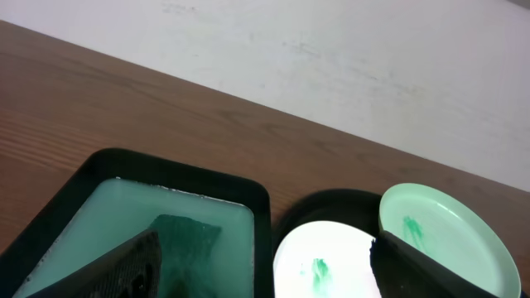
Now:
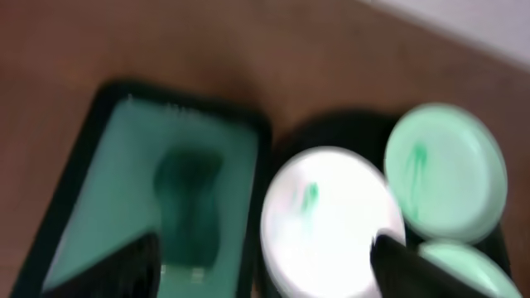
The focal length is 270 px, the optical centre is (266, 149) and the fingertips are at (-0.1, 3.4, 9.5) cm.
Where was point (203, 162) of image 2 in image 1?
[200, 226]
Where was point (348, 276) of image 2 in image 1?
out of view
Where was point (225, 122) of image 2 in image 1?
[220, 203]
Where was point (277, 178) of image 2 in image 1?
[280, 249]
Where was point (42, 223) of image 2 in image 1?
out of view
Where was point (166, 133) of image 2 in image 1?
[155, 207]
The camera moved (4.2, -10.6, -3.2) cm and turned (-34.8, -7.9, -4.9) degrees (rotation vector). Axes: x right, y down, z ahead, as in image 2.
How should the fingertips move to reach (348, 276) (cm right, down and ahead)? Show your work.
Match in image 1: out of view, so can't triangulate
Estimated depth: about 31.1 cm
Right of the camera: about 9.5 cm
Down from the camera: about 14.8 cm
Offset = (right, down, depth) - fingertips = (9.5, 14.8, 31.1) - (-0.1, 3.4, 9.5) = (9.6, 11.4, 21.6) cm
Between the fingers? no
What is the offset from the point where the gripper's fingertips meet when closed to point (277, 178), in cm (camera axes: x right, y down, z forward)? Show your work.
Match in image 1: (280, 249)
Lens distortion: small
Corrected for the turn = (280, 249) rotated by (34.8, 7.9, 4.9) degrees = (316, 82)
Shift in y = 82 - 178 = -96 px
Pixels from centre = 82 - 149 = -67 px
Depth = (focal length * move down - pixels from centre * move ahead) / shift = (270 * (-10.6) - (-67) * (-3.2)) / (-96) = (-2862 - 214.4) / (-96) = -3076.4 / (-96) = 32.0 cm
Right of the camera = (x - centre x) * depth / focal length = (277 - 266) * 32.0 / 270 = 1.3 cm
Down from the camera = (y - centre y) * depth / focal length = (178 - 149) * 32.0 / 270 = 3.4 cm
Offset = (right, down, depth) - fingertips = (1.3, 3.4, 32.0) - (-0.1, 3.4, 9.5) = (1.4, 0.0, 22.5) cm
Between the fingers? no
